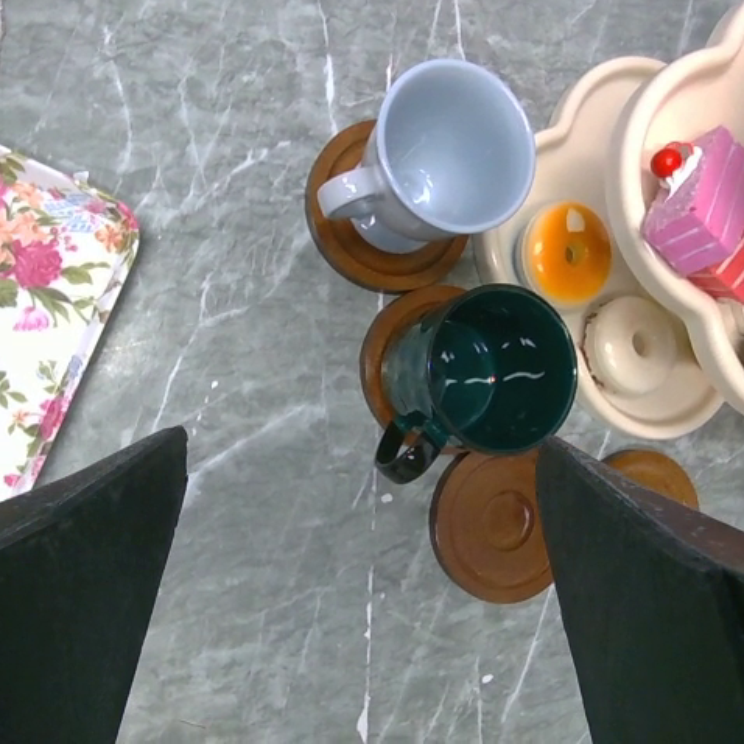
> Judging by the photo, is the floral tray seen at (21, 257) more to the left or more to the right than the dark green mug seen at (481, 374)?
Left.
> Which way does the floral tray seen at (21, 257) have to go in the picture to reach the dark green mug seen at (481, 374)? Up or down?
Down.
